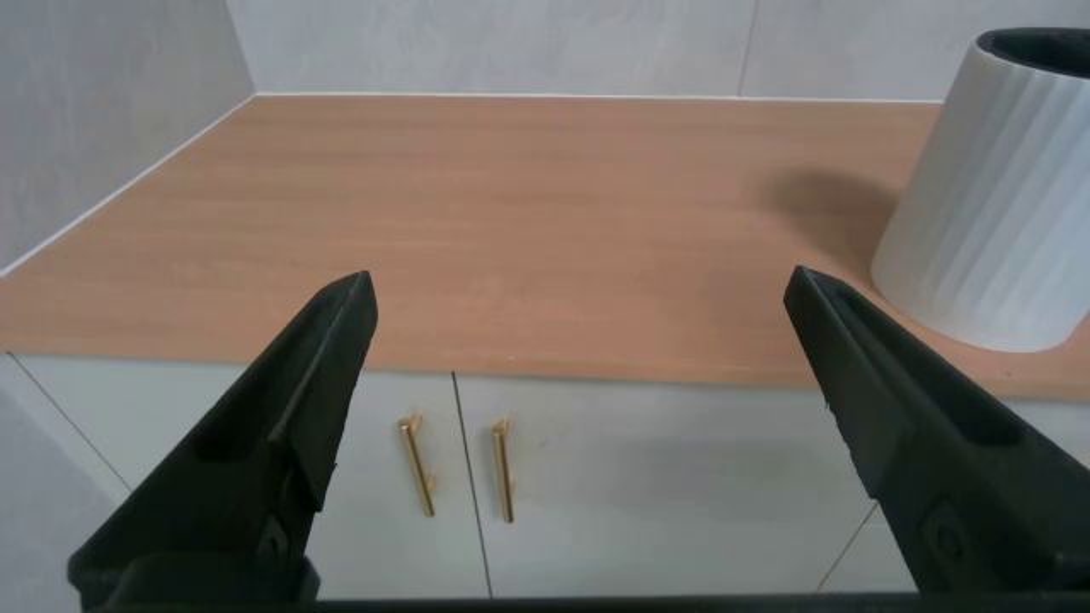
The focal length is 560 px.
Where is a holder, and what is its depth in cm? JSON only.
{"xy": [997, 188], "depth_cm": 37.1}
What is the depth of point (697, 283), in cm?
48.9
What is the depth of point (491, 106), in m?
0.846
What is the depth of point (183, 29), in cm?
72.8
